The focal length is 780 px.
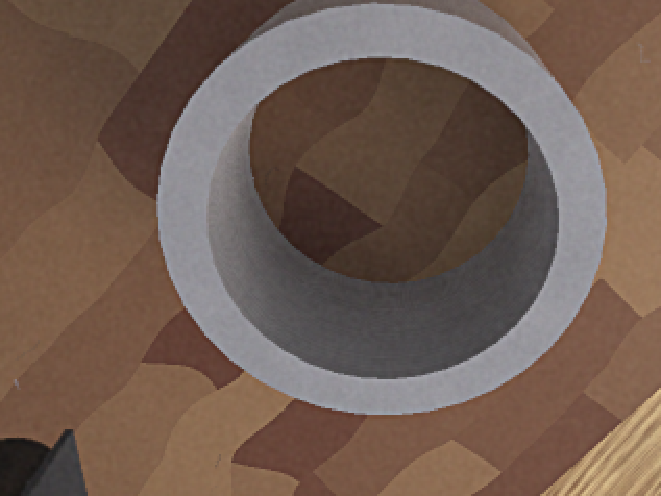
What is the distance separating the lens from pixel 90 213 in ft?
0.743

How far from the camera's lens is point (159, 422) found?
25.6 cm

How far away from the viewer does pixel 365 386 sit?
186 mm

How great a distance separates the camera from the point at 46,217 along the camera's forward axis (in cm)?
22.8

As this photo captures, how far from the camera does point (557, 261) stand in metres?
0.167

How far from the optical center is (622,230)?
213mm

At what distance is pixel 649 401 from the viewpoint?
23.9 cm
